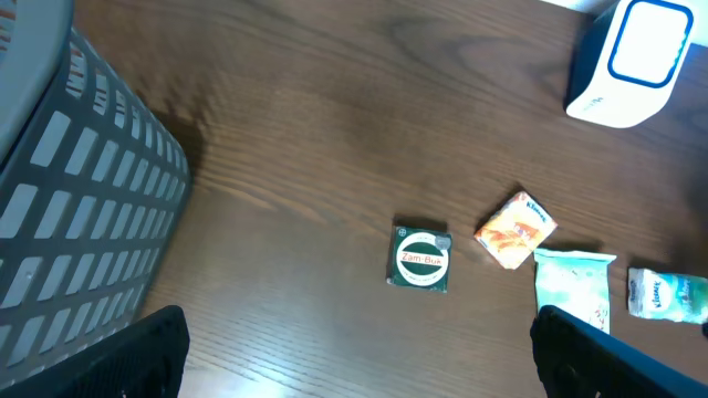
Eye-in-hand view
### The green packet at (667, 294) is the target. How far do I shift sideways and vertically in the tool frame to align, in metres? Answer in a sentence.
To line the gripper up with the green packet at (667, 294) in its own frame, it should move 0.335 metres right and 0.187 metres down.

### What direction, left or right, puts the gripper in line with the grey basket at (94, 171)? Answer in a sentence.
Relative to the end effector, the grey basket at (94, 171) falls on the left.

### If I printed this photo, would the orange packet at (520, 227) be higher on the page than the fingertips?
Yes.

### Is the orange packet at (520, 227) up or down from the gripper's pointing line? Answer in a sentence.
To aim directly at the orange packet at (520, 227), the end effector must shift, in its own frame, down.

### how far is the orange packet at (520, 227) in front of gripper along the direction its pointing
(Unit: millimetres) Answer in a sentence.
Along the gripper's pointing direction, the orange packet at (520, 227) lies ahead of the fingertips by 266 millimetres.

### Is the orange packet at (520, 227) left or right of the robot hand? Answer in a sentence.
With respect to the fingers, the orange packet at (520, 227) is located on the right.

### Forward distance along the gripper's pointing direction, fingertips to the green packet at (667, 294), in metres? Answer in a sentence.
The forward offset of the green packet at (667, 294) from the gripper's fingertips along the approach axis is 0.228 metres.

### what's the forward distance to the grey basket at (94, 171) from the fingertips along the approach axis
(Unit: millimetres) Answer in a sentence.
Depth-wise, along the approach, the grey basket at (94, 171) lies in front of the fingers by 126 millimetres.

